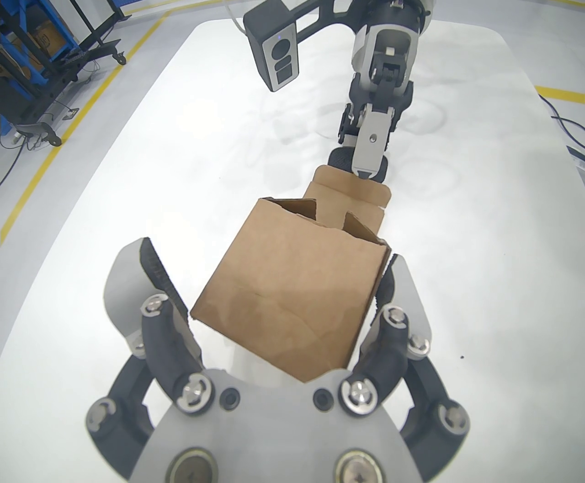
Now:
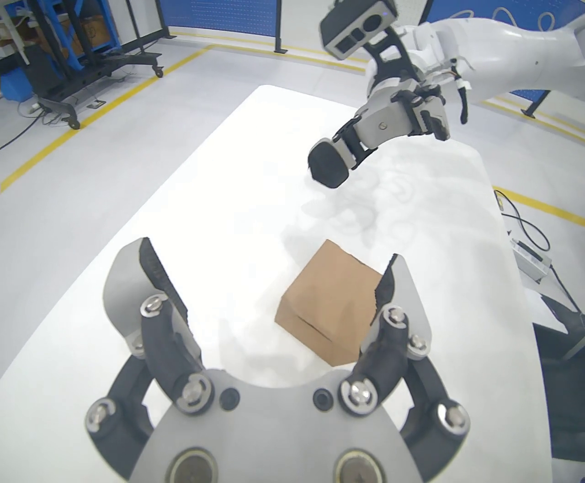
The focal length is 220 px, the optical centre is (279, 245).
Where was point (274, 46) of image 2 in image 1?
out of view
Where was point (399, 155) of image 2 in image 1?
hidden
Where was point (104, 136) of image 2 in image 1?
[86, 144]
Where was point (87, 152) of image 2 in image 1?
[74, 166]
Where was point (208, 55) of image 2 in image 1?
[167, 23]
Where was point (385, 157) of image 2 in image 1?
hidden
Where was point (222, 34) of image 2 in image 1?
out of view
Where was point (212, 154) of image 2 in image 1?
[144, 128]
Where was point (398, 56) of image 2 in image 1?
out of view
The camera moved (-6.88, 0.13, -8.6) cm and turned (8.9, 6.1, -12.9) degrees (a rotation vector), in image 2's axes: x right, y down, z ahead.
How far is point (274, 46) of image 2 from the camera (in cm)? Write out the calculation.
Match in image 1: out of view, so can't triangulate
Depth ≈ 246.7 cm
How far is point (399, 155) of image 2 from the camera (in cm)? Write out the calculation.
Match in image 1: hidden, so can't triangulate
Depth ≈ 46.5 cm
